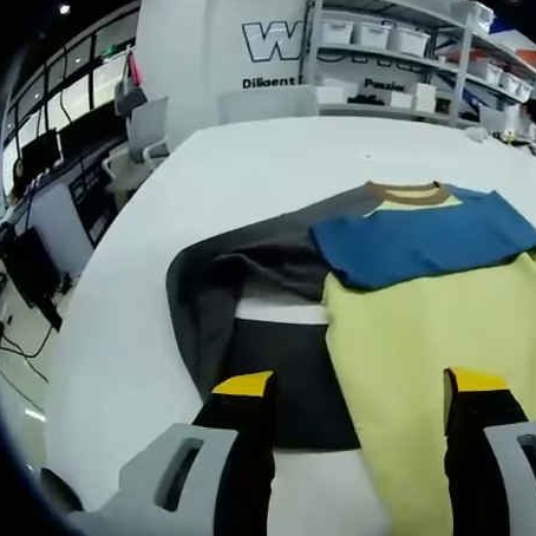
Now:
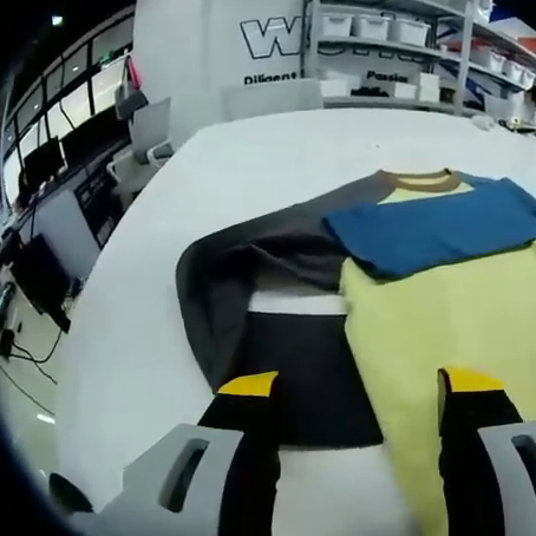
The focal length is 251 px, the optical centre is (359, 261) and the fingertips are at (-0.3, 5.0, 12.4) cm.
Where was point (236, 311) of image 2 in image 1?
[223, 317]
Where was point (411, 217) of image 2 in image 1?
[396, 230]
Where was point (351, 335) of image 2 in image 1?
[331, 345]
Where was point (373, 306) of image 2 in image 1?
[354, 316]
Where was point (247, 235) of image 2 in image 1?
[236, 243]
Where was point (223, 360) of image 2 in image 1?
[210, 365]
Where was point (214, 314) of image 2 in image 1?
[201, 320]
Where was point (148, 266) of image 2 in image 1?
[139, 270]
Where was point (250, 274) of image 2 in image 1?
[238, 282]
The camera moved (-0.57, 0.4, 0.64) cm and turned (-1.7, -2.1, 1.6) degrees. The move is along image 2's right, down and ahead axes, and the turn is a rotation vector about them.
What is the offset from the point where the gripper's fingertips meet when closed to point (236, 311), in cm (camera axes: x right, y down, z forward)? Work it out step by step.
Same point in image 1: (223, 317)
Lens distortion: too large to triangulate
Estimated depth ≈ 15.8 cm
Right of the camera ≈ -8.6 cm
Down from the camera ≈ 3.5 cm
From the fingertips = (right, down, depth) - fingertips = (-8.6, 3.5, 15.8) - (-0.3, 5.0, 12.4) = (-8.3, -1.5, 3.4) cm
If I closed now, would that point be between the fingertips? no
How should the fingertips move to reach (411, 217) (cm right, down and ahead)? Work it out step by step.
Same point in image 1: (396, 230)
Lens distortion: small
Without the rotation = (396, 230) rotated by (1.7, 2.1, -1.6) degrees = (405, 221)
Parallax in x = 405 - 411 = -6 px, too small to triangulate
Estimated depth ≈ 25.4 cm
Right of the camera = (x - centre x) * depth / focal length = (411 - 359) * 25.4 / 251 = 5.3 cm
Down from the camera = (y - centre y) * depth / focal length = (217 - 261) * 25.4 / 251 = -4.5 cm
From the fingertips = (right, down, depth) - fingertips = (5.3, -4.5, 25.4) - (-0.3, 5.0, 12.4) = (5.6, -9.5, 13.0) cm
If I closed now, would that point be between the fingertips? no
